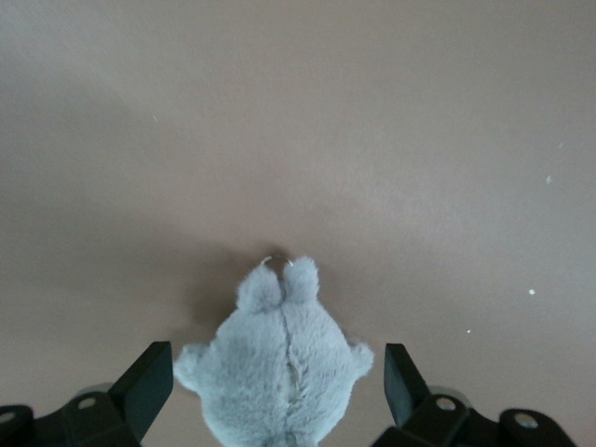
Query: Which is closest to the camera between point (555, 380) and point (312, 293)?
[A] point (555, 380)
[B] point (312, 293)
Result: [B]
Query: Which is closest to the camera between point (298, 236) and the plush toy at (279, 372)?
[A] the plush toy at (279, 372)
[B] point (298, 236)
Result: [A]
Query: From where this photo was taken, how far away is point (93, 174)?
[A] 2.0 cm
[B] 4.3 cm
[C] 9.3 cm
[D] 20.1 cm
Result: [D]
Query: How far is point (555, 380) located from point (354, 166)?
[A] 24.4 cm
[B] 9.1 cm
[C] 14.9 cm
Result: [A]
